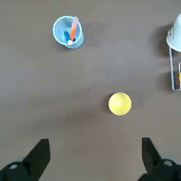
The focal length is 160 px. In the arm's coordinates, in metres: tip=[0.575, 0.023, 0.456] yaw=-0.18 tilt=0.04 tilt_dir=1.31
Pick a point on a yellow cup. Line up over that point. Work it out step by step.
Yellow cup: at (120, 103)
Spot straight below the gripper: (103, 90)
Gap right in the picture: about 0.059 m
Gap up in the picture: about -0.041 m
Picture right, in the arm's axes = (cos(yaw), sin(yaw)) = (cos(-0.18), sin(-0.18)) = (0.984, -0.179)
Picture up, in the arm's axes = (-sin(yaw), cos(yaw)) = (0.179, 0.984)
Move = gap right * picture right + gap up * picture up = 0.059 * (0.984, -0.179) + (-0.041) * (0.179, 0.984) = (0.051, -0.051) m
New position = tip + move = (0.575, 0.023) + (0.051, -0.051) = (0.626, -0.028) m
Length of the move = sqrt(0.051^2 + (-0.051)^2) = 0.072 m
Lined up already (within 0.02 m)? 0.072 >= 0.02, so no
